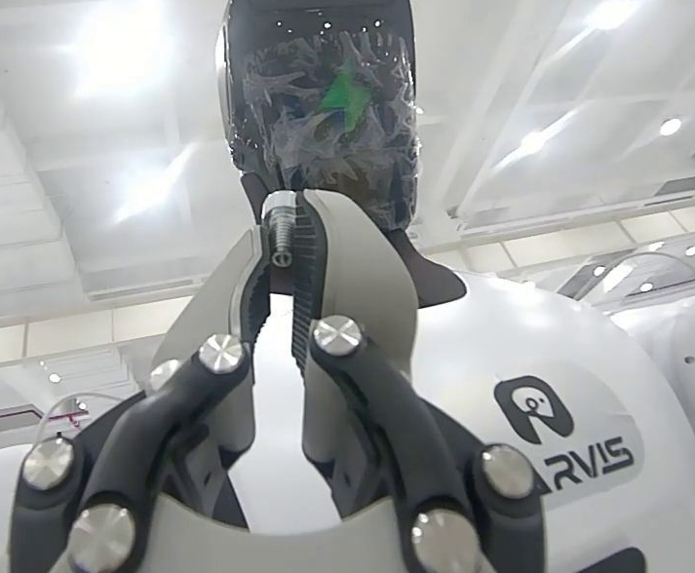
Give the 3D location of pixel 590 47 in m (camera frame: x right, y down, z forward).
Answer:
(2.127, -2.084, 4.173)

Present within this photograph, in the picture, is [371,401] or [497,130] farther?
[497,130]

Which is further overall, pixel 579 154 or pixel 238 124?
pixel 579 154

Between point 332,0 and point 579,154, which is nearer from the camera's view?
point 332,0

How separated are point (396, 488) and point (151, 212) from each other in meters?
4.89

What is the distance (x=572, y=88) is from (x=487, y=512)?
205.93 inches

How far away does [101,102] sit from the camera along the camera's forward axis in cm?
357.7

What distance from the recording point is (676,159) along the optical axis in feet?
18.81

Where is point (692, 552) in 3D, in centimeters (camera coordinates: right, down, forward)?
(16.3, 12.5, 25.7)

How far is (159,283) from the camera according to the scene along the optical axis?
5.10m

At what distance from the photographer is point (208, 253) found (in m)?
5.08

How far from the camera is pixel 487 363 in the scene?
0.861 ft

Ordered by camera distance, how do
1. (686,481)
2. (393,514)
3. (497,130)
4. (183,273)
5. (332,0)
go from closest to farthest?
(393,514) < (686,481) < (332,0) < (497,130) < (183,273)

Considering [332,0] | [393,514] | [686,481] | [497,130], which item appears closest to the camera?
[393,514]

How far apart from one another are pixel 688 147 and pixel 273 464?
6793 millimetres

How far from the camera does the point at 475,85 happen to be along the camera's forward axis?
4167 millimetres

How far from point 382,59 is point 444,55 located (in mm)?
4121

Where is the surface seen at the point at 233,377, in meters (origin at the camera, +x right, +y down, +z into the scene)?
(-0.019, 0.016, 0.084)

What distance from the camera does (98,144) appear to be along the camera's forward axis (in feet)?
12.66

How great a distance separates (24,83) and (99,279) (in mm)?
2330

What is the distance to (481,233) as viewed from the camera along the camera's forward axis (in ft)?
19.38

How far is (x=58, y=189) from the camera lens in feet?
13.23

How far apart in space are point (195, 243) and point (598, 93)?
4174mm
